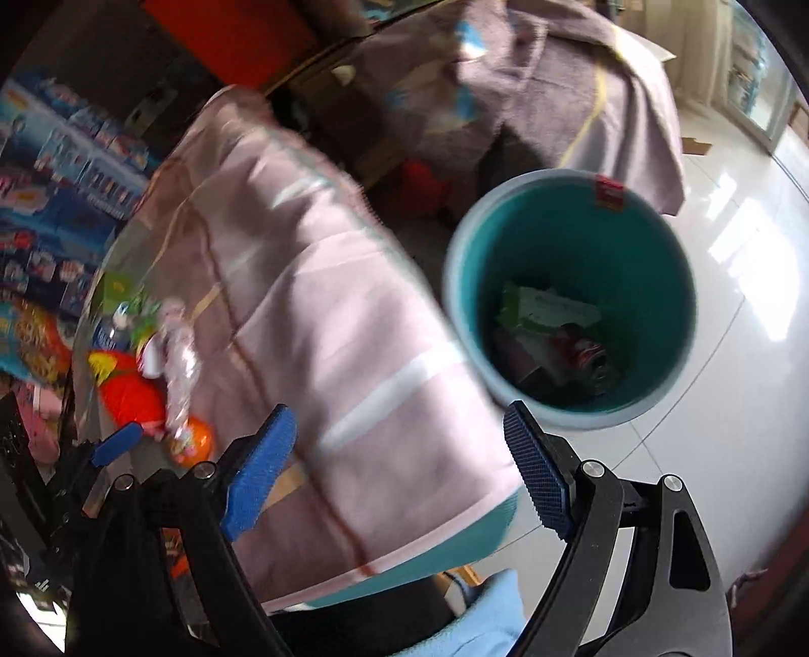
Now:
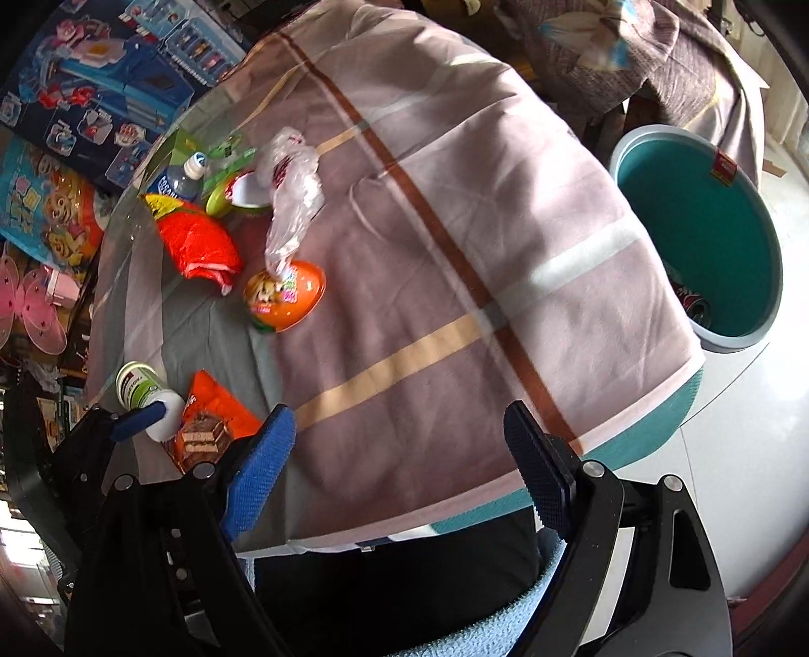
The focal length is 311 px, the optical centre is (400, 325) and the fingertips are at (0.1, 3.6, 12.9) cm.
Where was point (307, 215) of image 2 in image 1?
[189, 385]
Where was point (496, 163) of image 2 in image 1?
[291, 334]
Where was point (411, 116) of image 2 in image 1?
[250, 272]
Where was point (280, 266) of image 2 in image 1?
[178, 432]
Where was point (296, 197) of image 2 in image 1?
[179, 370]
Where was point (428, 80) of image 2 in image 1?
[260, 225]
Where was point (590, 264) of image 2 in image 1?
[366, 426]
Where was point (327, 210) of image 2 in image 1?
[205, 374]
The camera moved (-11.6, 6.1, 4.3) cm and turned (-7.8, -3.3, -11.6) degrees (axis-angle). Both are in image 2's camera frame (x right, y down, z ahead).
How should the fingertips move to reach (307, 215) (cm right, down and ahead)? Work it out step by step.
Match in image 1: (189, 385)
Lens distortion: too large to triangulate
Estimated depth ≈ 20.0 cm
Right of the camera ≈ -6.5 cm
Down from the camera ≈ -7.7 cm
From the fingertips = (right, down, depth) − fingertips = (-6.5, -7.7, 20.0) − (0.1, 3.6, 12.9) = (-6.6, -11.3, 7.1) cm
Would the fingertips close on that exact spot? no
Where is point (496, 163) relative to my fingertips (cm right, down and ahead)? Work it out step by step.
Match in image 1: (291, 334)
Lens distortion: too large to triangulate
Estimated depth ≈ 15.9 cm
Right of the camera ≈ 5.7 cm
Down from the camera ≈ -9.5 cm
From the fingertips = (right, down, depth) − fingertips = (5.7, -9.5, 15.9) − (0.1, 3.6, 12.9) = (5.6, -13.1, 3.0) cm
Would the fingertips close on that exact spot? no
